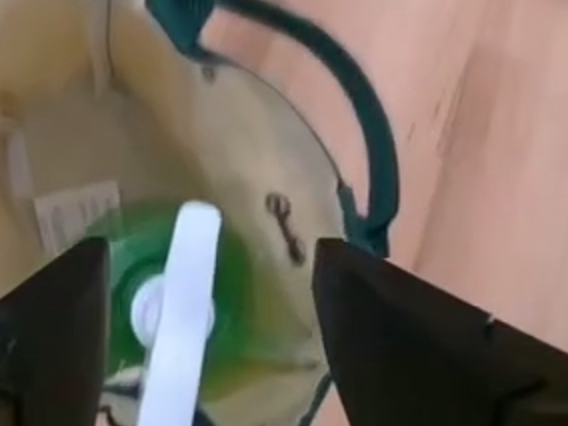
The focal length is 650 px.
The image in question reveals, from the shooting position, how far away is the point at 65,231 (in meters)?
0.286

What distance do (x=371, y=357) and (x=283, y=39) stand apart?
0.312m

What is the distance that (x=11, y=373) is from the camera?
0.201 feet

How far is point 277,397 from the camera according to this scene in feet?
0.712

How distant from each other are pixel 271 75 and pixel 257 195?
158mm

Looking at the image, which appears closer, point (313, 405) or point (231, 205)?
point (313, 405)

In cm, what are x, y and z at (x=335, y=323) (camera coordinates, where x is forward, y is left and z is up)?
(10.1, -0.7, -1.6)

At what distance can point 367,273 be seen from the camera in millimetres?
93

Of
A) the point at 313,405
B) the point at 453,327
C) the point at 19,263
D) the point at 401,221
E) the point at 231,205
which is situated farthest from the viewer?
the point at 401,221

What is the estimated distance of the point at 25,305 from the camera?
7.6 cm

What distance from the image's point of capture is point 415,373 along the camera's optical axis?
3.10 inches

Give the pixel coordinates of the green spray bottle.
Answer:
(173,323)

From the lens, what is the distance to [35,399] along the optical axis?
64 millimetres

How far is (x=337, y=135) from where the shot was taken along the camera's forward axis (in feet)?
1.231

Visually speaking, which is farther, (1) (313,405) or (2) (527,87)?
(2) (527,87)

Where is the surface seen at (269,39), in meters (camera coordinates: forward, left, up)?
(0.375, 0.009, 0.101)

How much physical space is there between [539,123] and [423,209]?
8.7cm

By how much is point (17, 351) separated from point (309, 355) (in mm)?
165
